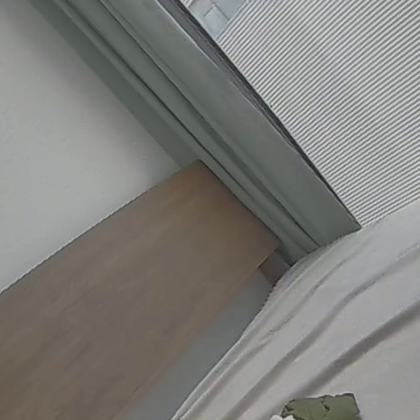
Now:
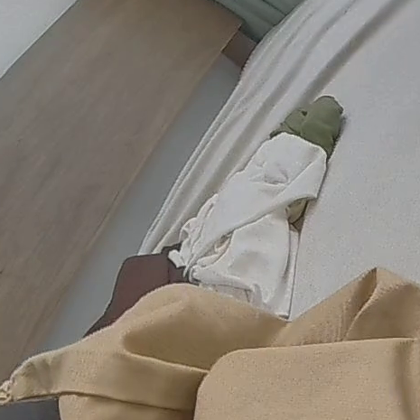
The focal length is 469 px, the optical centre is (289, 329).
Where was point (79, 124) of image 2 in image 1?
[117, 314]
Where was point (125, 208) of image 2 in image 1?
[140, 402]
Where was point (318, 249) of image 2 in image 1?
out of view
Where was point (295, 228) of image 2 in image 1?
out of view
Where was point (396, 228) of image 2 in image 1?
out of view
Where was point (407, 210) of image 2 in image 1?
out of view
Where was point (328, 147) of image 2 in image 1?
out of view
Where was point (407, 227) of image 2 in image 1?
out of view
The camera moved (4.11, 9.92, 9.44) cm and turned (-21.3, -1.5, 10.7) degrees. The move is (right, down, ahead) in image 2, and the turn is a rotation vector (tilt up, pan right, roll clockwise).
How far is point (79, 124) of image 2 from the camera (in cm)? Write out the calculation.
In image 1: (117, 314)
Lens distortion: too large to triangulate
Estimated depth ≈ 95.6 cm
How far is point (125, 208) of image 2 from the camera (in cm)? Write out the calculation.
In image 1: (140, 402)
Lens distortion: too large to triangulate
Estimated depth ≈ 100.9 cm
